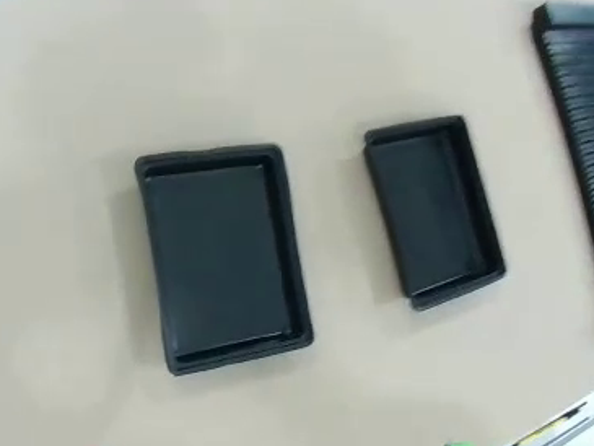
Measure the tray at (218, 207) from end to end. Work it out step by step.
Actual span: about 18.8 cm
Edge pixels: (208, 151), (241, 360)
Span in pixels = sqrt((241 - 208)^2 + (360 - 151)^2) = 212 px
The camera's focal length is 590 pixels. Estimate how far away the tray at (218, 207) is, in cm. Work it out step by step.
Depth = focal length * actual span / span in pixels = 590 * 18.8 / 212 = 52.3 cm
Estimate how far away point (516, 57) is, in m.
0.693
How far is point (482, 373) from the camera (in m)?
0.651
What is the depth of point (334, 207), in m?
0.587
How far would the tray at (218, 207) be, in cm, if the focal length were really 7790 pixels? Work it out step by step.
Depth = focal length * actual span / span in pixels = 7790 * 18.8 / 212 = 690.8 cm
